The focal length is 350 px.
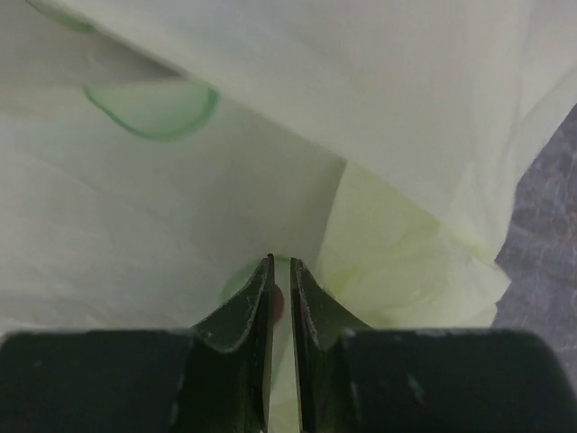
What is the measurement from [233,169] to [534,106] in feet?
0.742

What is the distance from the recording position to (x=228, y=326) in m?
0.081

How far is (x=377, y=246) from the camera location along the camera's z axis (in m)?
0.216

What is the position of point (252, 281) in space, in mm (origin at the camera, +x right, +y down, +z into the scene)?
(-11, 21, 115)

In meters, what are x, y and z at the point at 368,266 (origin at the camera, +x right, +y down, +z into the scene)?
(0.049, 0.030, 0.213)

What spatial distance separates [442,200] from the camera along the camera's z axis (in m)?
0.233

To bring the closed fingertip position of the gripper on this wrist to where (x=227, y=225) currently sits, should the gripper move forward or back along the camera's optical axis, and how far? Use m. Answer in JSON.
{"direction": "forward", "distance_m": 0.050}

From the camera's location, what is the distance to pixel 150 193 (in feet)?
0.625

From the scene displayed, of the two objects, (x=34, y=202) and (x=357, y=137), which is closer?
(x=34, y=202)

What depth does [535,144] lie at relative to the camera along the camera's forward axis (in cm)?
26.8

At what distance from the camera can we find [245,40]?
0.624 ft

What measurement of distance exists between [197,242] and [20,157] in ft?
0.335

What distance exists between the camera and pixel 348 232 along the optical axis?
8.45 inches

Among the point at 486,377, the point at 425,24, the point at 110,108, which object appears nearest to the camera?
the point at 486,377

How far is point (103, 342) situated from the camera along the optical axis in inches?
1.32

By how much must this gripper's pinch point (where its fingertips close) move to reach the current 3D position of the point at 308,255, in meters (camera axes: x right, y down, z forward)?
(0.015, 0.002, 0.060)

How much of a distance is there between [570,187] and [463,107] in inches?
5.28

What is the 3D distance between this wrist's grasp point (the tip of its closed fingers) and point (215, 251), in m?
0.062

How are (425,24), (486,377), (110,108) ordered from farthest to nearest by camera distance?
1. (425,24)
2. (110,108)
3. (486,377)

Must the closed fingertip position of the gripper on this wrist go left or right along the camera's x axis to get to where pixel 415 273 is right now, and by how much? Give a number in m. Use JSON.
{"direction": "right", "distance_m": 0.080}

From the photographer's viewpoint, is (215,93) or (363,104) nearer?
(215,93)

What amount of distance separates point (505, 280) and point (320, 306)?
0.248 meters

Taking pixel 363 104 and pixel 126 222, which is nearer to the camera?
pixel 126 222

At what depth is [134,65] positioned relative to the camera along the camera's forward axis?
0.182m

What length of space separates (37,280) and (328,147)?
0.584ft

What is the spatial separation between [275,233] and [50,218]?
12.1cm

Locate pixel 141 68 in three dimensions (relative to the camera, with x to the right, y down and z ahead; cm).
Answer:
(-7.6, -7.8, 18.2)
